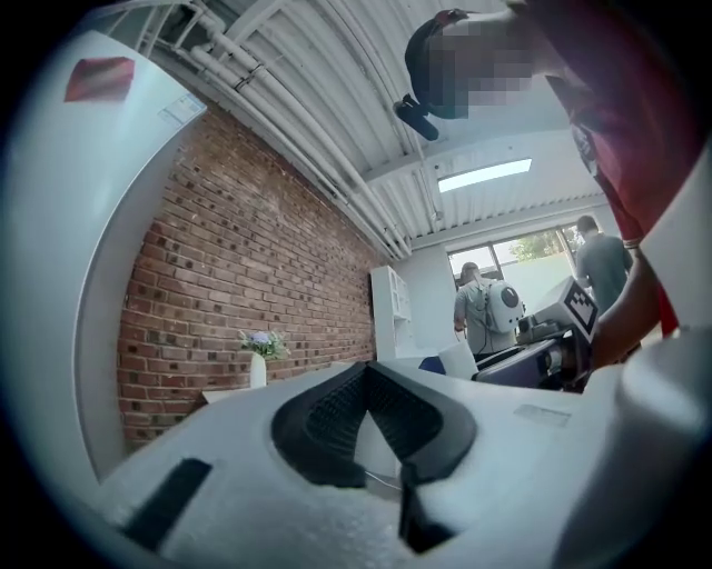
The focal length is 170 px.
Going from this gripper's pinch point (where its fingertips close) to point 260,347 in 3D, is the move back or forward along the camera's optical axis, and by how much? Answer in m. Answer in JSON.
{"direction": "forward", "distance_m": 0.551}

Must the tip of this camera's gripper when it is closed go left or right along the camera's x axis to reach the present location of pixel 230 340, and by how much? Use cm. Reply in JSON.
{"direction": "left", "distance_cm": 66.7}

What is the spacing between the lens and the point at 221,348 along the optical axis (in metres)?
0.660

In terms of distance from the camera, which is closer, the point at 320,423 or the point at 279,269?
the point at 320,423

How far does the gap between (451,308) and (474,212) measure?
5.806 feet

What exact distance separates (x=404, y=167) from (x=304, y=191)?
110.5 cm

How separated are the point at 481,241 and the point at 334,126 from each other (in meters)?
3.177

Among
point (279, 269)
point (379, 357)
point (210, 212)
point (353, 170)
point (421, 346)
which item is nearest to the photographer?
point (210, 212)

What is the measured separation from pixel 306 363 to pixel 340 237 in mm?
1371

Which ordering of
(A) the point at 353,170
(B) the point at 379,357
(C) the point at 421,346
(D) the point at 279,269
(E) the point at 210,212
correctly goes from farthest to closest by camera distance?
(C) the point at 421,346
(B) the point at 379,357
(A) the point at 353,170
(D) the point at 279,269
(E) the point at 210,212

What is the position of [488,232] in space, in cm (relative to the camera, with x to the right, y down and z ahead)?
(243.6, -94.0, 267.6)

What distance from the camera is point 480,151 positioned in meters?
1.485

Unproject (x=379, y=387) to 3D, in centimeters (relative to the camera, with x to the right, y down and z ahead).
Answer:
(1.2, 6.4, 9.3)

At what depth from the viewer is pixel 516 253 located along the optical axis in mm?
2549

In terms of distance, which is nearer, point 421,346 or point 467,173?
point 467,173

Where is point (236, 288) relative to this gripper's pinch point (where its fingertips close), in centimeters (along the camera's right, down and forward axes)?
(-68.2, -2.0, 68.9)

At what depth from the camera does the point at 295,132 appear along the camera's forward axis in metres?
1.037

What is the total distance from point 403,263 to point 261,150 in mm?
2892

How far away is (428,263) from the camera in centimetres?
309.3

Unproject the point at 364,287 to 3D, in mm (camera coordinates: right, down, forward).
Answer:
(53, 64, 2139)

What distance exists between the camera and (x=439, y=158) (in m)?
1.441

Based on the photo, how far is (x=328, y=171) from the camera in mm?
1439

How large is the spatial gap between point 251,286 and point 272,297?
0.149m

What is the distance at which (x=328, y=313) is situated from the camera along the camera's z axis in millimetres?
1437

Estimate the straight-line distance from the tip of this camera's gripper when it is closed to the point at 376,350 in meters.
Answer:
2.121

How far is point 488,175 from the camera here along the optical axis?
4.528ft
